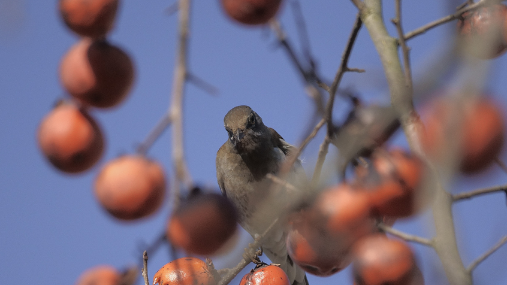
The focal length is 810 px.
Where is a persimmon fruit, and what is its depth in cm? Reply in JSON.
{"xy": [97, 73], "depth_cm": 49.6}
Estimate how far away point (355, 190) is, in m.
0.485
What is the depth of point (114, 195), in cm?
47.9
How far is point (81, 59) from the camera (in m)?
0.499
